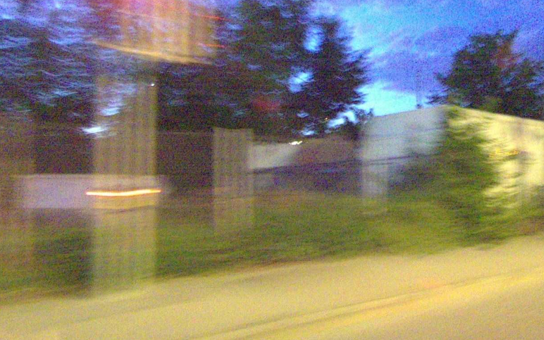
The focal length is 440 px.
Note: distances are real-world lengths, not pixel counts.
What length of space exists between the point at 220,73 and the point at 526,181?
32.9 feet

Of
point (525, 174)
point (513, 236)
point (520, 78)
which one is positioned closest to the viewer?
point (513, 236)

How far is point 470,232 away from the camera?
794cm

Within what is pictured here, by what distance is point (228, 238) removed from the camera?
6285 millimetres

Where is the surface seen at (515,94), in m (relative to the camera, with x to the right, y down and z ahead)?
(14.52, -4.33, 24.97)

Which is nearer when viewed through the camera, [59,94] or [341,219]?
[341,219]

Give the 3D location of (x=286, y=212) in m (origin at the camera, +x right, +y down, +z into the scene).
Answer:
(0.23, 0.61, 6.66)

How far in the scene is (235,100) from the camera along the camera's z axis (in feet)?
52.7

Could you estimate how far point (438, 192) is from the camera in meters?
8.27

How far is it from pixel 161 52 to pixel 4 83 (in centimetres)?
1147

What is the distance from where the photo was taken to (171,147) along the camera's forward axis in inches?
623

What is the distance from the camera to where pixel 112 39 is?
3951 mm

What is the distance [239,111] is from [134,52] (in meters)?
11.4

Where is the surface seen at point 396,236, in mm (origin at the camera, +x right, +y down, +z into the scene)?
(2083, 1061, 7212)

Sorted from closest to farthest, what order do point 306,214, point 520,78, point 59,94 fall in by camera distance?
point 306,214
point 59,94
point 520,78

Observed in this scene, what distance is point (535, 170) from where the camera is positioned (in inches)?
418

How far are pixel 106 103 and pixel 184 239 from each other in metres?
12.3

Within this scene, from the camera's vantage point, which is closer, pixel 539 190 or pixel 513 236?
pixel 513 236

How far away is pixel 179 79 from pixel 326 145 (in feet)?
19.5

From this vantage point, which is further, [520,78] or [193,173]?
[520,78]

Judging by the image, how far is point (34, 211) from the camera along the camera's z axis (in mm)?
12255

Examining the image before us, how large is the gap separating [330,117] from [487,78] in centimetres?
1412

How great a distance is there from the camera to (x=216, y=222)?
6.16 metres
